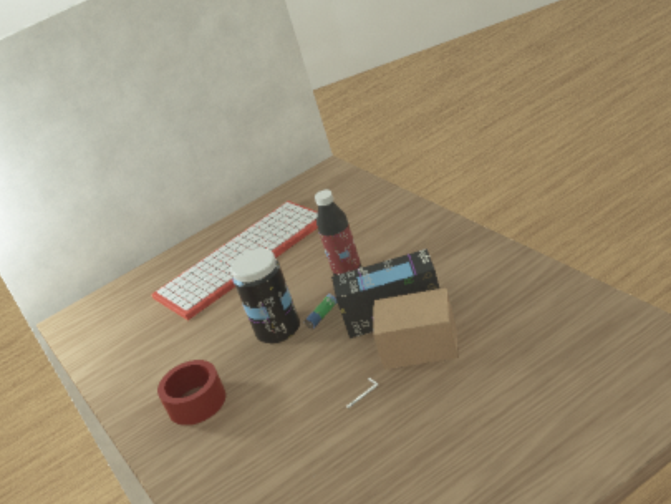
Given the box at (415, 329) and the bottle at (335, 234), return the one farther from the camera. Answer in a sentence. The more distant is the bottle.
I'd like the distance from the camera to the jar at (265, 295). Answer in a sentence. I'd estimate 1.46 m.
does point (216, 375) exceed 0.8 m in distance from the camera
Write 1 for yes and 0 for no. 1
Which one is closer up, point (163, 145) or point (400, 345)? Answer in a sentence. Point (400, 345) is nearer the lens.
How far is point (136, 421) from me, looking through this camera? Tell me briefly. 1.44 m.
